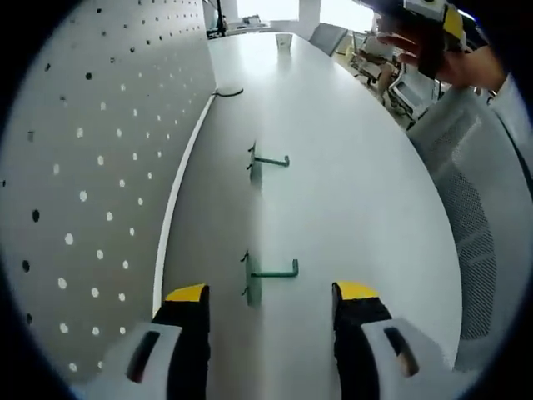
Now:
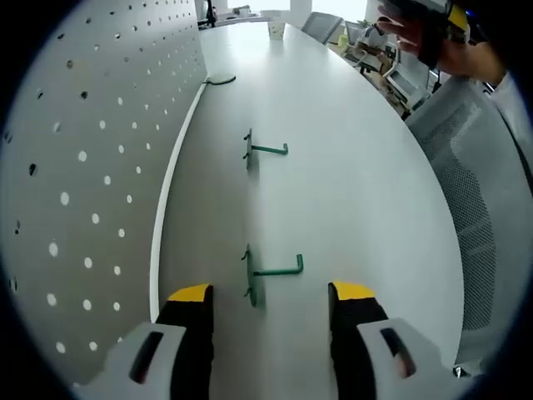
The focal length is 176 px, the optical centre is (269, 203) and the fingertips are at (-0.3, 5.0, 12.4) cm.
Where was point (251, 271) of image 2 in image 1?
[249, 272]
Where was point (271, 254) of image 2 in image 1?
[269, 257]
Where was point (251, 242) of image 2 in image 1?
[251, 245]
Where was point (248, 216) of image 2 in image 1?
[249, 222]
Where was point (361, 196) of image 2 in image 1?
[359, 206]
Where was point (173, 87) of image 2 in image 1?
[183, 98]
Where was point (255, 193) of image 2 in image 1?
[257, 201]
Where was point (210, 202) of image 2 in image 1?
[214, 208]
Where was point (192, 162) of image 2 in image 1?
[199, 171]
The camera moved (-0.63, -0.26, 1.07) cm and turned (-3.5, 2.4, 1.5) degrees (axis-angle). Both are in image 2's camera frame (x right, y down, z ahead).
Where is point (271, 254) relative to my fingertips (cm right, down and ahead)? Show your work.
In image 1: (269, 257)
Lens distortion: small
Corrected for the turn = (269, 257) rotated by (3.5, -2.4, -1.5) degrees = (263, 246)
Shift in x = 263 - 271 = -8 px, too small to triangulate
Depth by eye ≈ 13.2 cm
Right of the camera = (x - centre x) * depth / focal length = (271 - 269) * 13.2 / 176 = 0.1 cm
Down from the camera = (y - centre y) * depth / focal length = (254 - 203) * 13.2 / 176 = 3.8 cm
From the fingertips = (right, down, depth) - fingertips = (0.1, 3.8, 13.2) - (-0.3, 5.0, 12.4) = (0.4, -1.2, 0.8) cm
Is that point where the fingertips would close? maybe
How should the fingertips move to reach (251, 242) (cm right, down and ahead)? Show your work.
In image 1: (251, 245)
Lens distortion: small
Corrected for the turn = (251, 245) rotated by (3.5, -2.4, -1.5) degrees = (245, 235)
Shift in y = 235 - 242 = -7 px, too small to triangulate
Depth by eye ≈ 13.7 cm
Right of the camera = (x - centre x) * depth / focal length = (251 - 269) * 13.7 / 176 = -1.4 cm
Down from the camera = (y - centre y) * depth / focal length = (242 - 203) * 13.7 / 176 = 3.0 cm
From the fingertips = (right, down, depth) - fingertips = (-1.4, 3.0, 13.7) - (-0.3, 5.0, 12.4) = (-1.1, -2.0, 1.3) cm
Is that point where the fingertips would close? no
